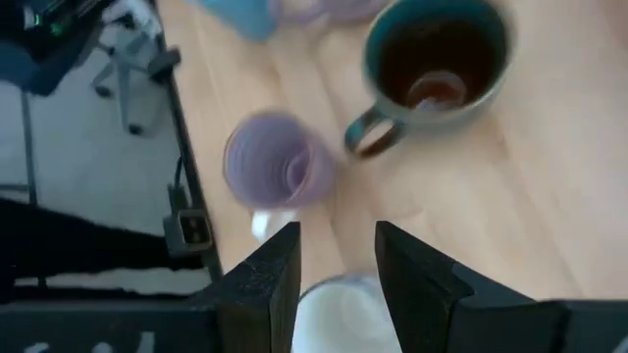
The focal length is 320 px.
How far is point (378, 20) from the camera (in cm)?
23.3
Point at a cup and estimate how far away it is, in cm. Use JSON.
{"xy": [439, 42], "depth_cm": 26.7}
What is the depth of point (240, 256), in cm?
37.7
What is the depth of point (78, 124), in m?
1.826
